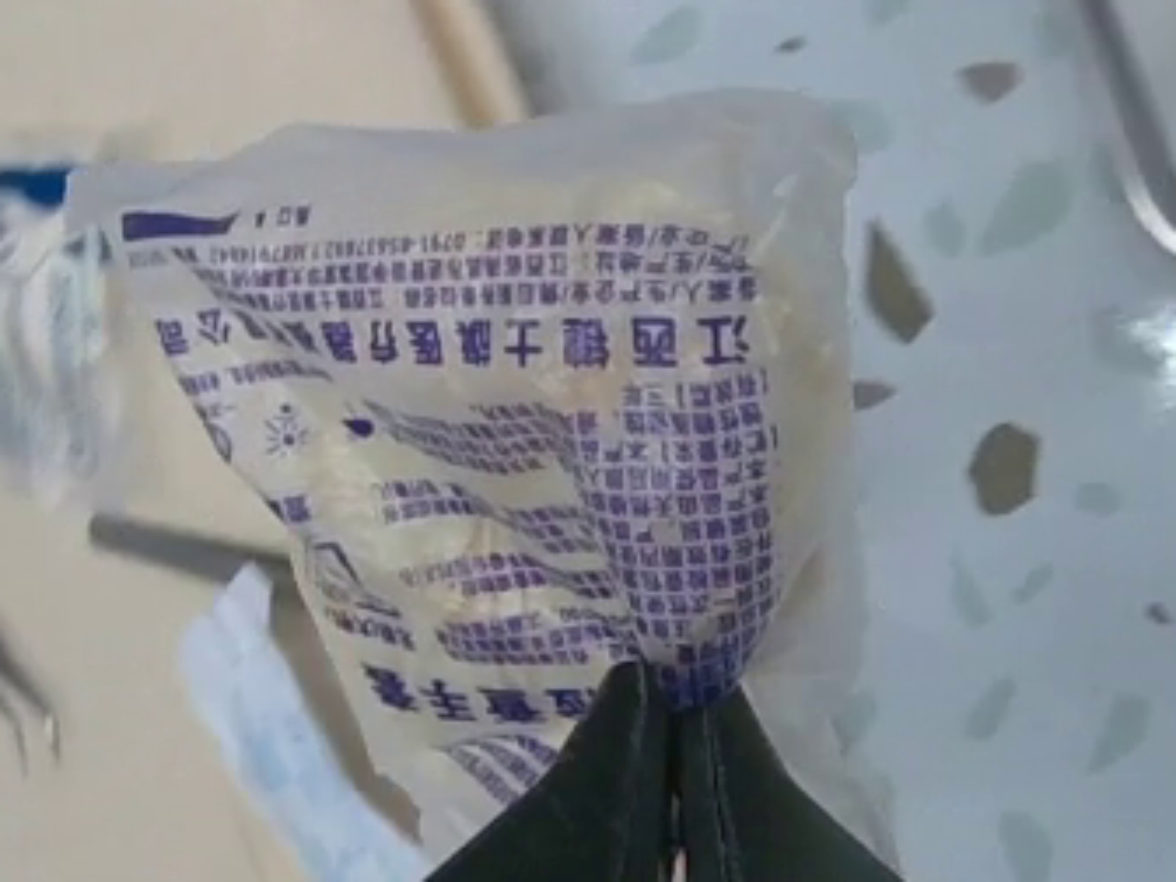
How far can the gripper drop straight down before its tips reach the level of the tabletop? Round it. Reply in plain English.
The drop is 15 cm.
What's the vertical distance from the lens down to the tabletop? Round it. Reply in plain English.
It's 29 cm up.
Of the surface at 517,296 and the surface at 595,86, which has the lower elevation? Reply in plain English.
The surface at 595,86 is lower.
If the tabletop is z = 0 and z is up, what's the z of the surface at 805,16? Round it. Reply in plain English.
Its height is 0 cm.
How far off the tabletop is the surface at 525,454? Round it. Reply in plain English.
It's 17 cm up.
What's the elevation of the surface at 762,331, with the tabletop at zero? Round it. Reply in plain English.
It's 17 cm up.
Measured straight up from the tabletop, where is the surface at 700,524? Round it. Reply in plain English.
It's 17 cm up.
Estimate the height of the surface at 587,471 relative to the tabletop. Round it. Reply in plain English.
Its height is 17 cm.
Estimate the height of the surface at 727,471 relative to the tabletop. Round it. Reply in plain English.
It's 17 cm up.
